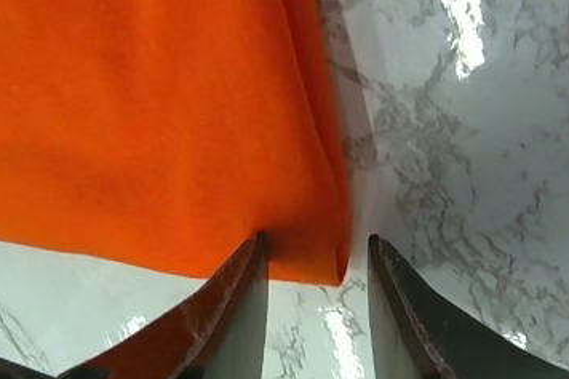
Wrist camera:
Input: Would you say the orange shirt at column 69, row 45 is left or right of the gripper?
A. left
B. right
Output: A.
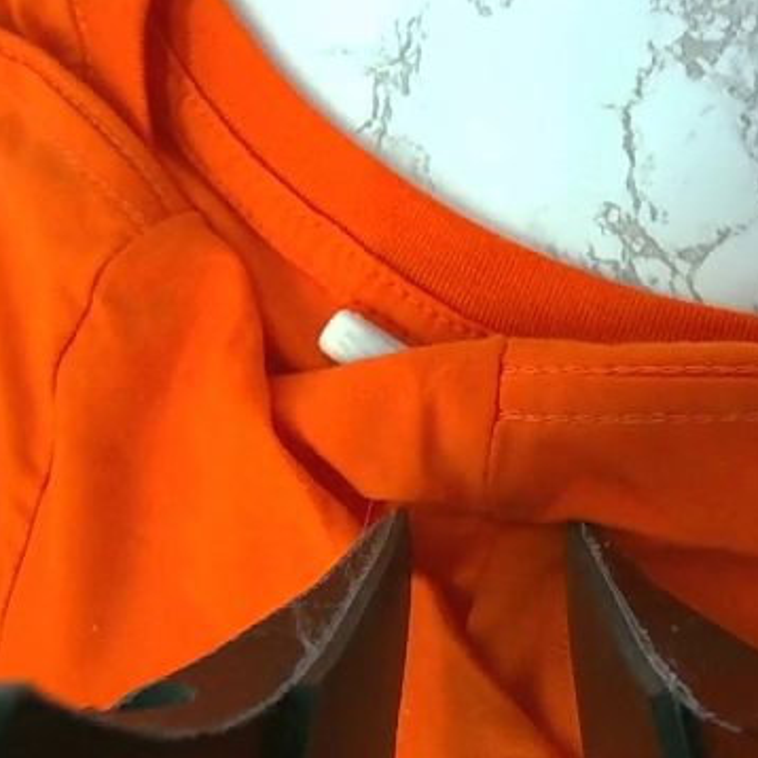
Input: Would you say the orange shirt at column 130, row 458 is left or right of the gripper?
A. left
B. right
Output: A.
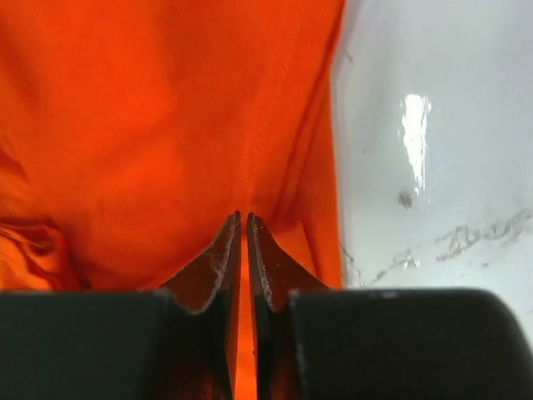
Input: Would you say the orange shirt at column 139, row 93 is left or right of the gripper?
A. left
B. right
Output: A.
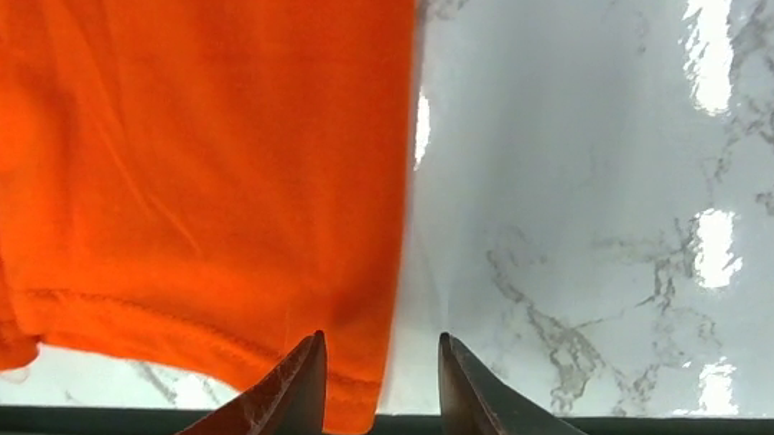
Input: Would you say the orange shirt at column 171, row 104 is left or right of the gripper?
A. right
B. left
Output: B.
